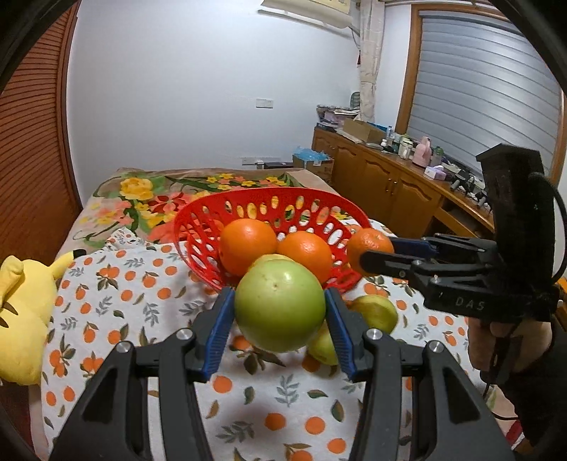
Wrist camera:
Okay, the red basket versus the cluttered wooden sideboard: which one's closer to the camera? red basket
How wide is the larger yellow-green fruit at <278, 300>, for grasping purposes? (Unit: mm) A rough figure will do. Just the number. 46
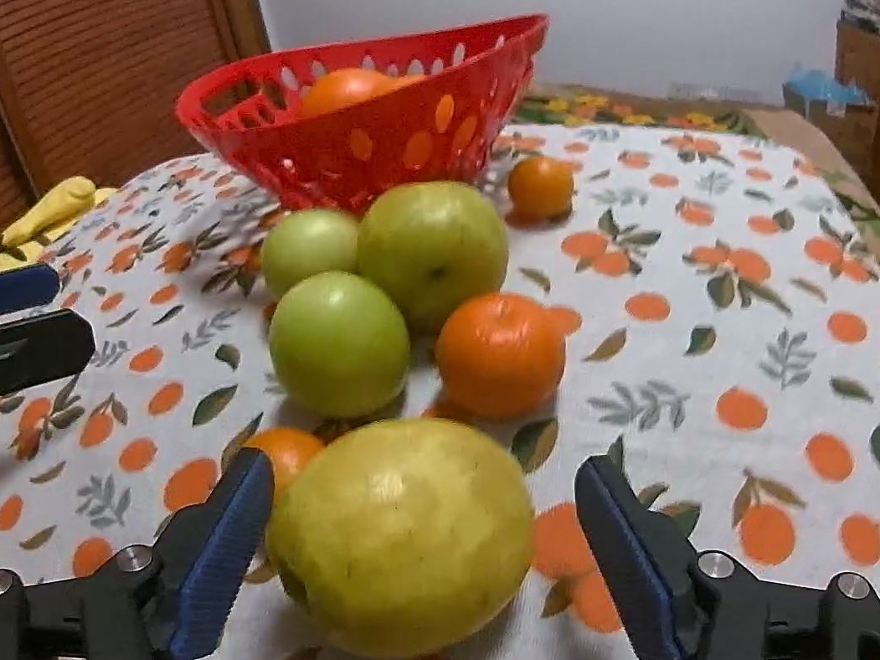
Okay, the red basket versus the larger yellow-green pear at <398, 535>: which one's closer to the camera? larger yellow-green pear
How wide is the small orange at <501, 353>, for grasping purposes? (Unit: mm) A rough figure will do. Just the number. 44
